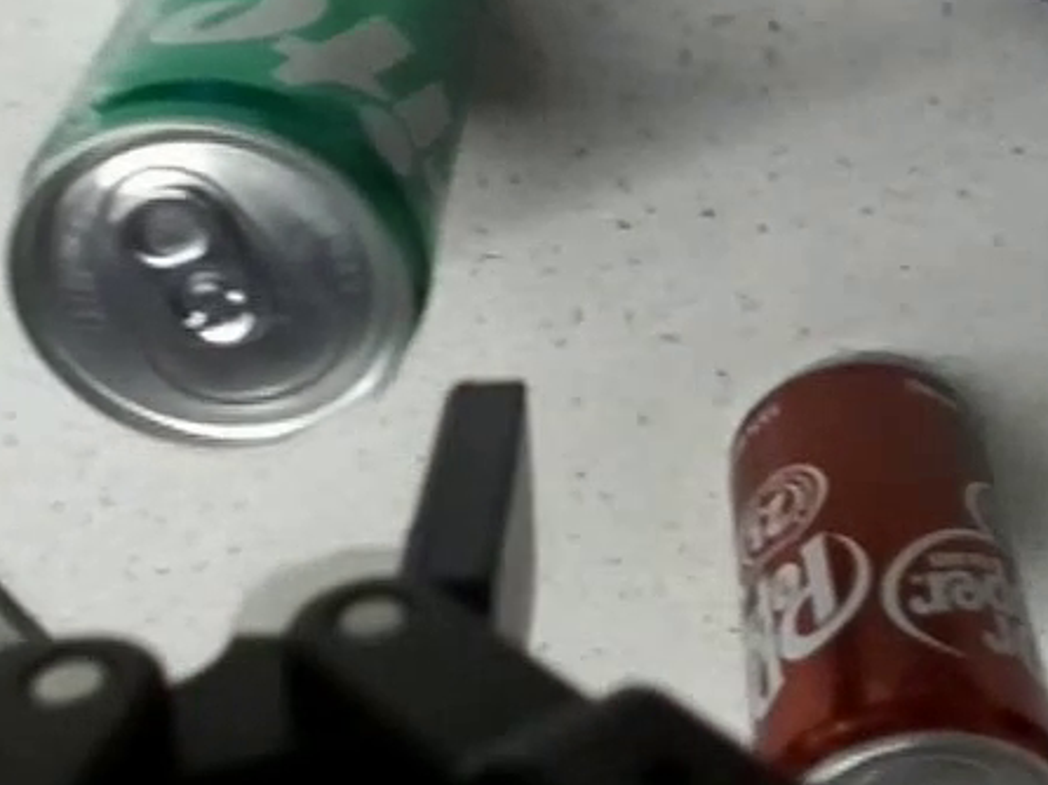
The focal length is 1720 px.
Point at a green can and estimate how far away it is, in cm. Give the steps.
Pixel: (283, 31)
Edges: (71, 99), (449, 183)
Apparent size = sqrt((449 - 71)**2 + (183 - 99)**2) = 387 px
Physical size ~ 5.2 cm
Depth = focal length * physical size / apparent size = 1720 * 5.2 / 387 = 23.1 cm
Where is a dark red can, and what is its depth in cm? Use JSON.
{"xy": [891, 562], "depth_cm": 31.6}
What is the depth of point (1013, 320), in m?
0.367
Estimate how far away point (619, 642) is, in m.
0.419
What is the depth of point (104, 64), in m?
0.236
